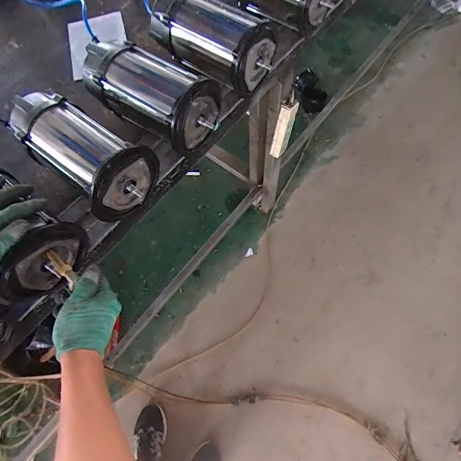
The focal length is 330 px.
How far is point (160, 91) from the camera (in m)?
0.567
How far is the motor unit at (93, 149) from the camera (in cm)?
58.0
